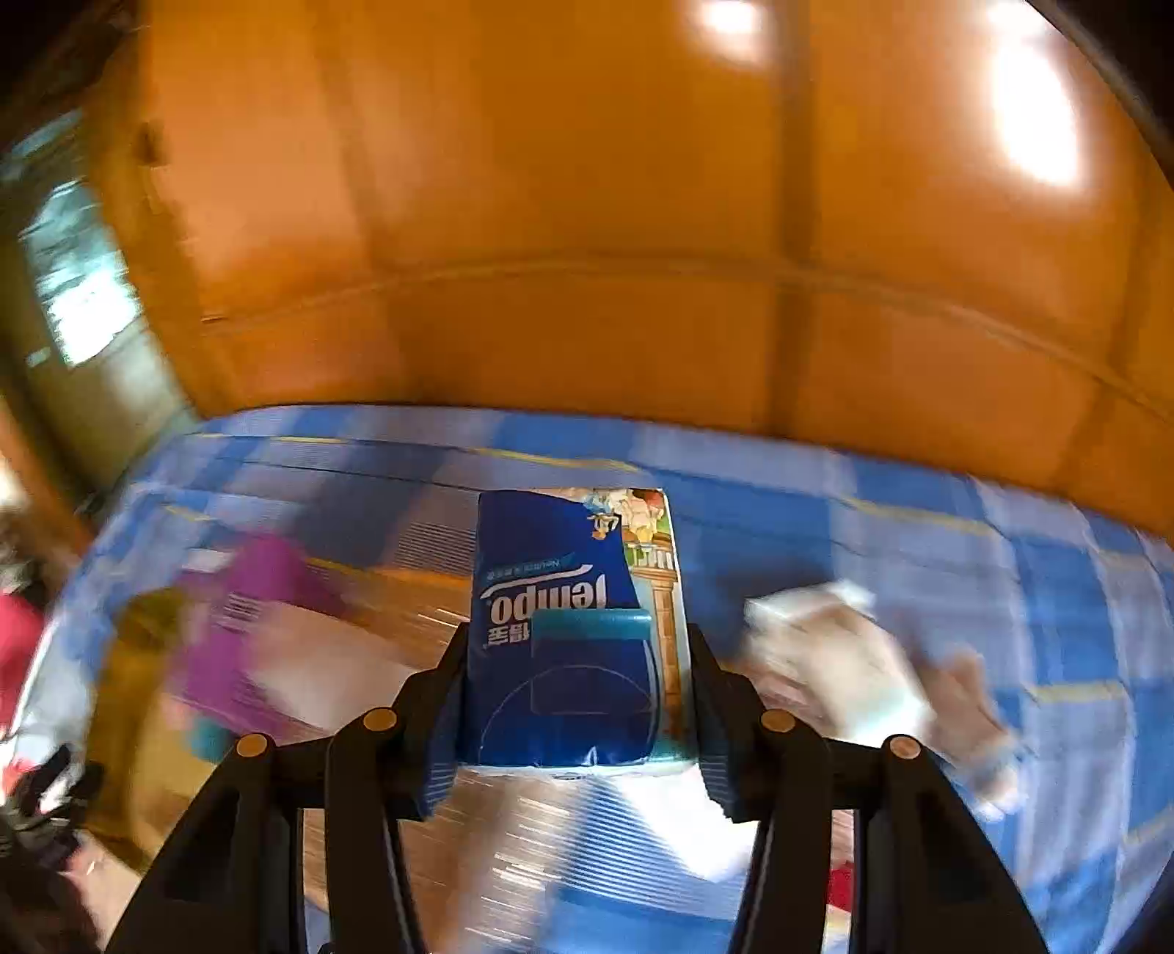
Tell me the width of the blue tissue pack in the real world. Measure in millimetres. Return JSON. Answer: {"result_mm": 50}
